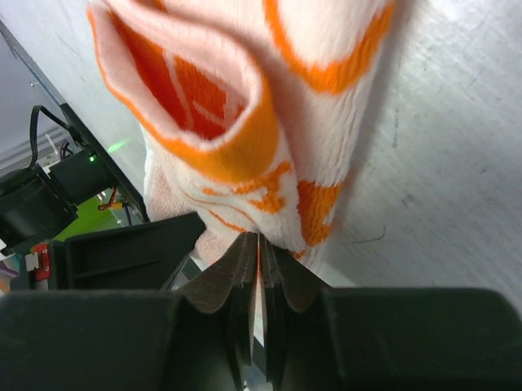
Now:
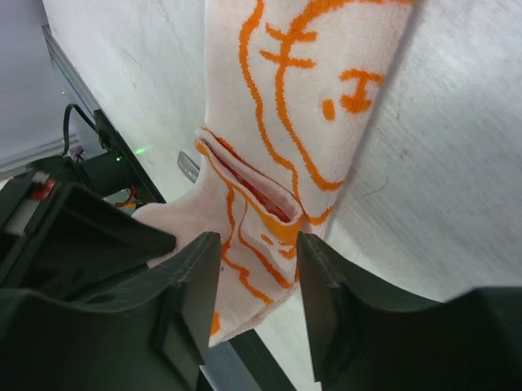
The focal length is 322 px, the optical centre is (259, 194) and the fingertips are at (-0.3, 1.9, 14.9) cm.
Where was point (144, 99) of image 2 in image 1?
[95, 95]
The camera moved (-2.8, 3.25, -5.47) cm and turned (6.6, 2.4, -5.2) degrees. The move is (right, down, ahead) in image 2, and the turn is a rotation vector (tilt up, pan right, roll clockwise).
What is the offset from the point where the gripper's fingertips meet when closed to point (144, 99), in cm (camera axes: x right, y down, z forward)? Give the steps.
Same point in image 1: (95, 95)
Lens distortion: small
With the camera's turn undone = (95, 95) rotated by (-6.6, -2.4, 5.2) degrees = (91, 118)
Disparity in x = 91 - 144 = -53 px
Pixels from centre = 91 - 259 = -168 px
Depth = (focal length × move right - pixels from centre × move ahead) / disparity = (322 × (-2.8) - (-168) × (-5.47)) / (-53) = (-901.6 - 918.96) / (-53) = -1820.56 / (-53) = 34.4 cm
Right of the camera = (x - centre x) × depth / focal length = (144 - 259) × 34.4 / 322 = -12.3 cm
Down from the camera = (y - centre y) × depth / focal length = (99 - 194) × 34.4 / 322 = -10.1 cm
From the fingertips = (right, down, depth) - fingertips = (-12.3, -10.1, 34.4) - (-0.3, 1.9, 14.9) = (-12.0, -12.0, 19.5) cm
Would the fingertips close on that exact spot? no
